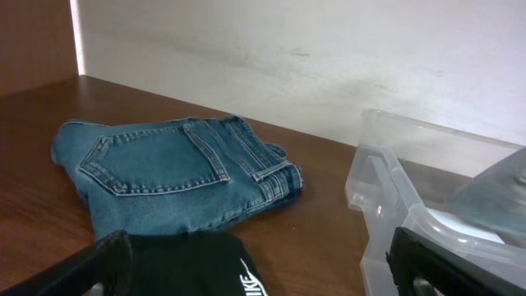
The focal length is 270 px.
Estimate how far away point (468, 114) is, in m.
0.546
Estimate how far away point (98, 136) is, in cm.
33.9
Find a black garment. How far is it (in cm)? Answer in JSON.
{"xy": [196, 264], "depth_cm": 24.4}
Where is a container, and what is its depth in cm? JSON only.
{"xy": [419, 157], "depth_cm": 42.5}
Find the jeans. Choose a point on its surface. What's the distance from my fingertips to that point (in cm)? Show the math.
Where the fingertips would meet: pixel (261, 243), depth ~ 9.5 cm
Jeans: pixel (174, 177), depth ~ 31.1 cm
Ahead = object depth - fingertip depth = 31.1 - 9.5 = 21.6 cm
Right of the fingertips ~ -10.3 cm
Down from the fingertips ~ -0.1 cm
Distance = sqrt(ahead**2 + right**2 + down**2) = sqrt(21.6**2 + (-10.3)**2 + (-0.1)**2) = 23.9 cm
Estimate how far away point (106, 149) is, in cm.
32.0
